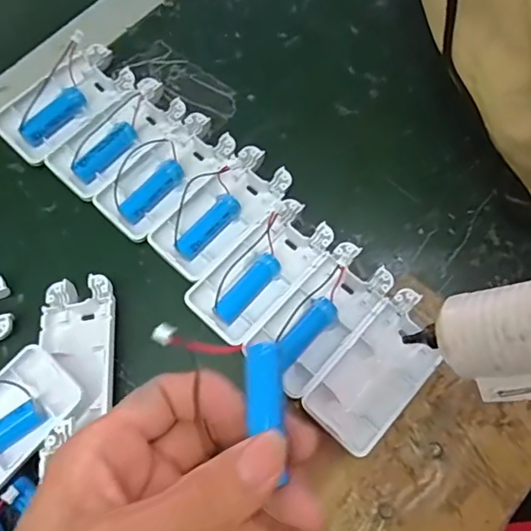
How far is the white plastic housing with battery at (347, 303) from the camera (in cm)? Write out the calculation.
Edges: (391, 274), (284, 388)
Physical size ≈ 9.4 cm
Size in the image = √((391 − 284)² + (388 − 274)²) = 156 px
Focal length ≈ 500 px
Depth = focal length × physical size ÷ size in the image = 500 × 9.4 ÷ 156 = 30.1 cm
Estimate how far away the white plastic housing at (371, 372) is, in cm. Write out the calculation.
Edges: (421, 296), (315, 421)
Physical size ≈ 9.4 cm
Size in the image = √((421 − 315)² + (421 − 296)²) = 164 px
Depth = focal length × physical size ÷ size in the image = 500 × 9.4 ÷ 164 = 28.7 cm
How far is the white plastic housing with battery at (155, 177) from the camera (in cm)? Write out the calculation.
Edges: (121, 231), (227, 132)
Physical size ≈ 9.5 cm
Size in the image = √((227 − 121)² + (231 − 132)²) = 145 px
Depth = focal length × physical size ÷ size in the image = 500 × 9.5 ÷ 145 = 32.8 cm
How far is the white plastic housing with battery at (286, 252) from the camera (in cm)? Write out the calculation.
Edges: (214, 331), (324, 222)
Physical size ≈ 9.6 cm
Size in the image = √((324 − 214)² + (331 − 222)²) = 155 px
Depth = focal length × physical size ÷ size in the image = 500 × 9.6 ÷ 155 = 31.0 cm
